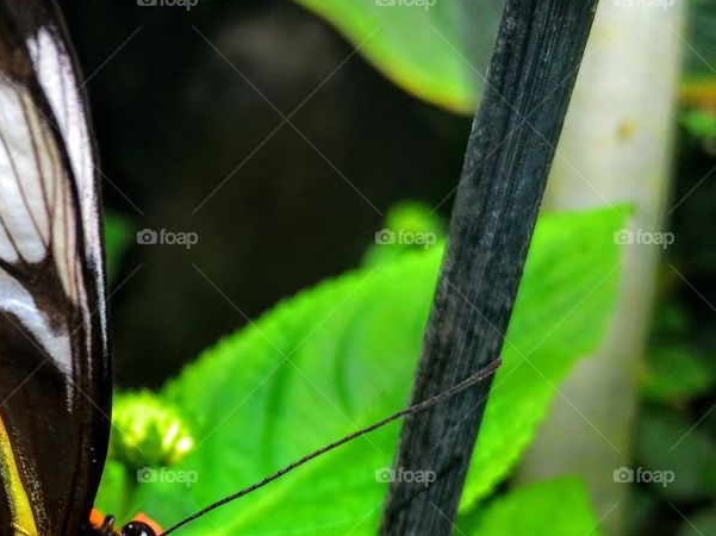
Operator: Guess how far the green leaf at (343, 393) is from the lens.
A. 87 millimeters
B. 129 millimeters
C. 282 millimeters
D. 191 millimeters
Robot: B
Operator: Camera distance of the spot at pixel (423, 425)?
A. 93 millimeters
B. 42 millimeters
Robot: A
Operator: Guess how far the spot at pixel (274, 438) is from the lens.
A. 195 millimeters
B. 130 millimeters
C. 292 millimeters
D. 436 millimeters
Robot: B
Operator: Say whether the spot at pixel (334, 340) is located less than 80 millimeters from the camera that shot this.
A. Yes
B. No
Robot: B
